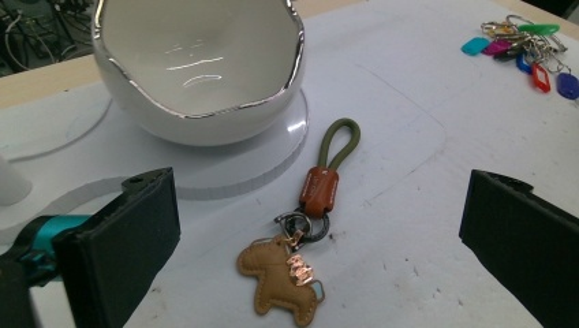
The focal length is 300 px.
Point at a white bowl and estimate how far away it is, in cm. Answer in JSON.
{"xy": [198, 67], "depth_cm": 24.0}
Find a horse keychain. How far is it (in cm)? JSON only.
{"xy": [284, 272], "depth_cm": 17.9}
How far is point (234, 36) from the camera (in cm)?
24.0
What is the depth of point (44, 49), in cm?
124.1
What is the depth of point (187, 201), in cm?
20.8
